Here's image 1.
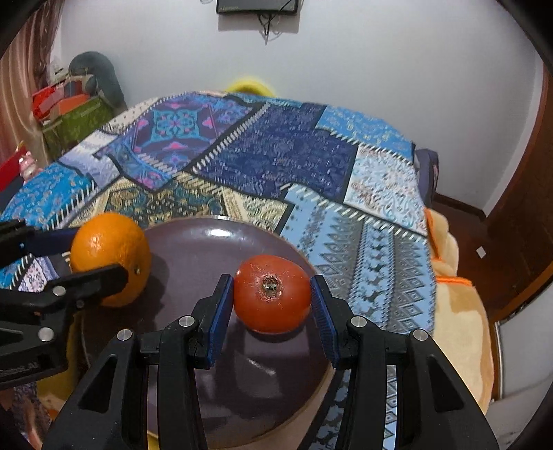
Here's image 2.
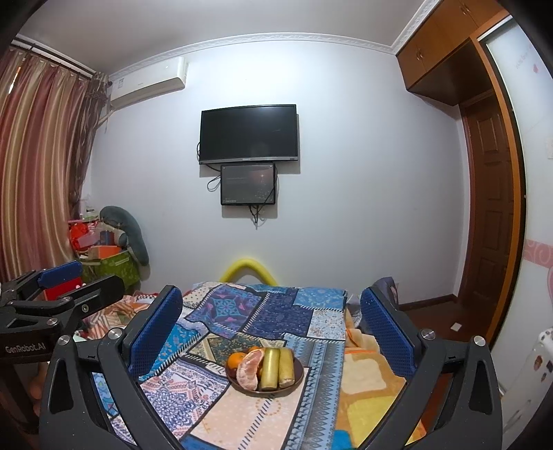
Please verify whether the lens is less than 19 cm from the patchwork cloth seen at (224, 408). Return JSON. {"value": false}
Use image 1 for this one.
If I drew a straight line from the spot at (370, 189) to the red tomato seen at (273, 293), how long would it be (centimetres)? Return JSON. {"value_cm": 22}
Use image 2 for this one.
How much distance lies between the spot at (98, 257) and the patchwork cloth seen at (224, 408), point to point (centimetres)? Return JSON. {"value_cm": 146}
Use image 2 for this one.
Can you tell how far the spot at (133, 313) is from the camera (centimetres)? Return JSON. {"value_cm": 90}
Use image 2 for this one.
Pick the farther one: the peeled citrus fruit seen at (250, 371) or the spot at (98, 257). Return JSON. {"value": "spot at (98, 257)"}
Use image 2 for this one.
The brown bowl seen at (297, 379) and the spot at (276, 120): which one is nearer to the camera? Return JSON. {"value": "brown bowl seen at (297, 379)"}
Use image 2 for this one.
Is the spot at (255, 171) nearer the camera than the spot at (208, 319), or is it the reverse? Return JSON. {"value": "spot at (208, 319)"}
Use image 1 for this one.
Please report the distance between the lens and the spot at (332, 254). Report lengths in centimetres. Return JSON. {"value_cm": 20}
